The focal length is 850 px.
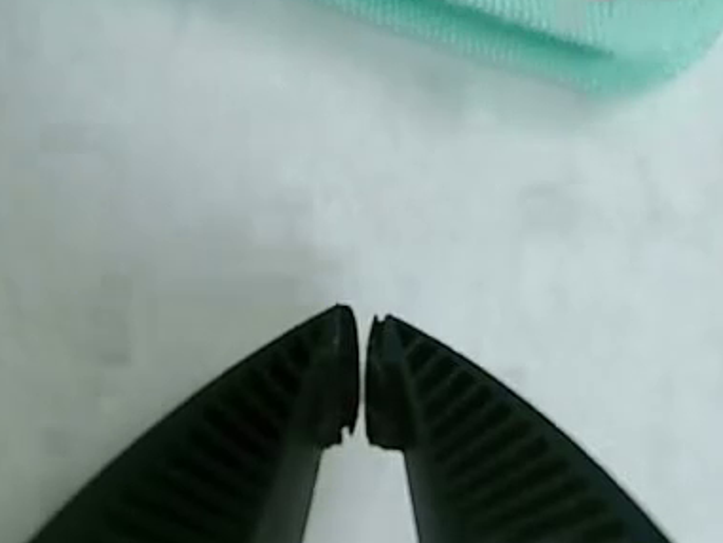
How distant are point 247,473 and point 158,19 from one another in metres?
0.096

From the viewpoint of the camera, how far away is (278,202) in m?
0.157

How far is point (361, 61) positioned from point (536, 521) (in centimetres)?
9.7

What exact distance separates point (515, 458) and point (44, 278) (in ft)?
0.299

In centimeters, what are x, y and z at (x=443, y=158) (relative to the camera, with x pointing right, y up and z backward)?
(1.5, 2.1, -15.9)

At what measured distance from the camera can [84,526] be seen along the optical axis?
94 mm

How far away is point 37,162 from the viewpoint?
0.516 ft

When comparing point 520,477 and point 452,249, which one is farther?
point 452,249

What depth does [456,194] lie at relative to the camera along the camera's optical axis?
0.158 metres

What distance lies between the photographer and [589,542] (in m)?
0.090

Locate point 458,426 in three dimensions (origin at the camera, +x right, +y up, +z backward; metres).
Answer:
(0.012, -0.020, -0.110)

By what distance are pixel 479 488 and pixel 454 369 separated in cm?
2.7

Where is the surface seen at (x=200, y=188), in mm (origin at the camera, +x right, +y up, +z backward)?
(-29, 15, -156)

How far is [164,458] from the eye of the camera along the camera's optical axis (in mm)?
106

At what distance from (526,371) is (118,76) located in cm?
9.3

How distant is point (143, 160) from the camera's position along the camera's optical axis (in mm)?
157

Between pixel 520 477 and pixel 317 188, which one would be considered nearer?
pixel 520 477

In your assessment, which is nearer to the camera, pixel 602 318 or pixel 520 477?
pixel 520 477

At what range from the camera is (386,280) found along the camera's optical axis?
0.159 metres

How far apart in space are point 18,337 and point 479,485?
0.090m

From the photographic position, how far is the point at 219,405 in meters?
0.115
